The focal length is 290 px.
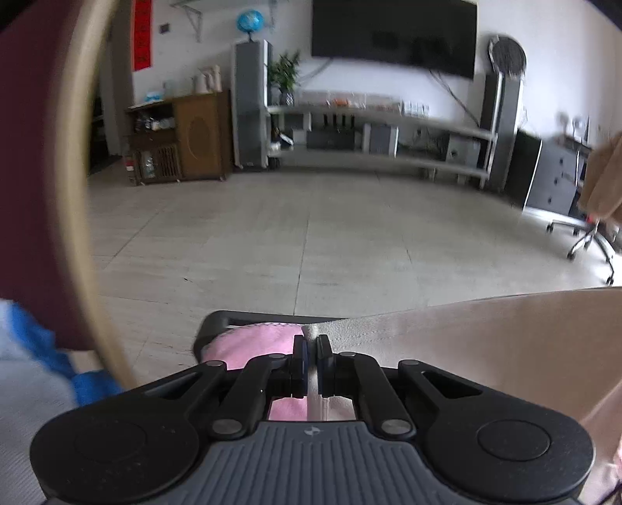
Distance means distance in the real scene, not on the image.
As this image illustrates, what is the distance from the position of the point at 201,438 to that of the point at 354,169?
87.73 inches

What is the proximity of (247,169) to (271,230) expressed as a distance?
98.6 centimetres

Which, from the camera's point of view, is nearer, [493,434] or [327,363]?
[493,434]

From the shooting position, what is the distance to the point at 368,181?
1946mm

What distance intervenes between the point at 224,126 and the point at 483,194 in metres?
2.00

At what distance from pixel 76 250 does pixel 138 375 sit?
65.9 cm

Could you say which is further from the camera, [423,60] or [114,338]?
[423,60]

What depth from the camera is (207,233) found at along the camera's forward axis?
130.7 cm

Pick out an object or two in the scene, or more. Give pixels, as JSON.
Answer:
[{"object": "beige garment", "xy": [486, 342]}]

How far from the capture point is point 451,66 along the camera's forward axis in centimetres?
152.2

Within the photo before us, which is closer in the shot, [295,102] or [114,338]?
[114,338]

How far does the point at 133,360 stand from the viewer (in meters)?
0.70

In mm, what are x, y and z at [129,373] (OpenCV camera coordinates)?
(-184, 100, 233)

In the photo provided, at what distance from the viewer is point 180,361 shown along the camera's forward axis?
2.379 feet

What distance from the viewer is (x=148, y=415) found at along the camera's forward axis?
0.188 feet

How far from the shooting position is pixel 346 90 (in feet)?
5.79

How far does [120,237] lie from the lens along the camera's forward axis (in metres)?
1.28

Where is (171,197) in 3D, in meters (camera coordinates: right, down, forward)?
(-0.936, -0.499, 1.695)
